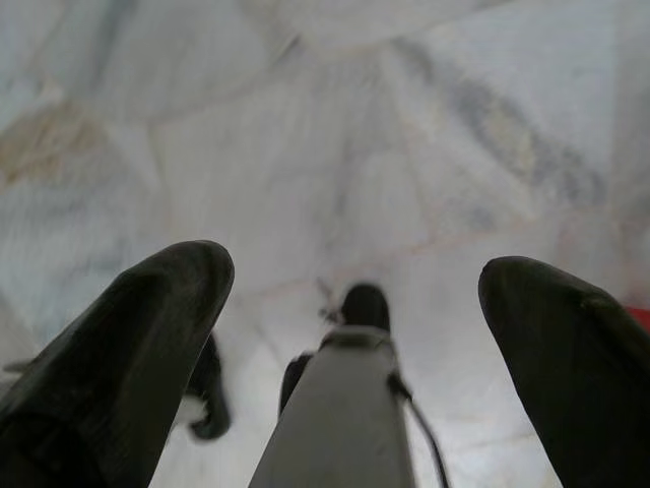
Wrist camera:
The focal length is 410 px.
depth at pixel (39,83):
684 millimetres.
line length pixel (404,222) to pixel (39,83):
653 millimetres.
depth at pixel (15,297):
693 millimetres.
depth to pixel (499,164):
601 millimetres.
